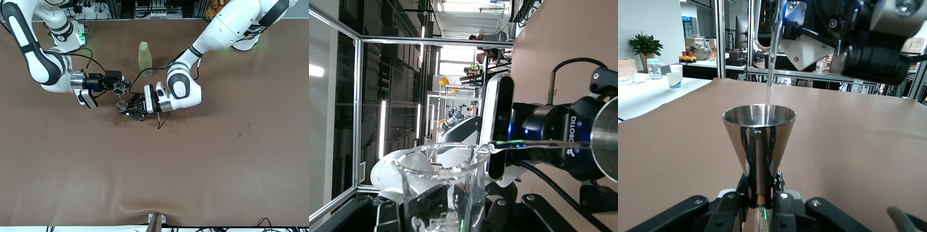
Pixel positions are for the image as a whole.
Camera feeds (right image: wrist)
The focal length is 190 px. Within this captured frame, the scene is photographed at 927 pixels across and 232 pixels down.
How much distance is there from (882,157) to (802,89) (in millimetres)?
697

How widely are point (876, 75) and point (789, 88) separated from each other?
97.1cm

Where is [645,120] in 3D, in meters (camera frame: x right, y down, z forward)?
(-0.416, 0.008, 0.602)

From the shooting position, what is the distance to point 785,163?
1.454ft

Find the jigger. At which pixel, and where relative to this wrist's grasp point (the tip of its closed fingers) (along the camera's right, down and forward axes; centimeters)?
(759,140), offset (0.2, -5.0, -5.9)

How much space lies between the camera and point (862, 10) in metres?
0.14

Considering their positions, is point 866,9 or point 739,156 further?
point 866,9

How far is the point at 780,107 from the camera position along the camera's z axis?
0.456ft

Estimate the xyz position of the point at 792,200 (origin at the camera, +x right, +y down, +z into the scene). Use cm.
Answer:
(1.1, 5.1, 11.5)

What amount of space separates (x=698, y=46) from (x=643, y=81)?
1057 millimetres

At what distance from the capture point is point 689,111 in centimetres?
69.4

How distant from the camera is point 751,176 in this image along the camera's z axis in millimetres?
124

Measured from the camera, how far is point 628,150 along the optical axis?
1.470 feet

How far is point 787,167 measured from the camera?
0.43 meters

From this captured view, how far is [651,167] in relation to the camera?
15.77 inches

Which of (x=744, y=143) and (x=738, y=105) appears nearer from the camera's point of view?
(x=744, y=143)

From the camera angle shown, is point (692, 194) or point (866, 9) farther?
point (692, 194)

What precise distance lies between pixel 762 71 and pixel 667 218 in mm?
1687
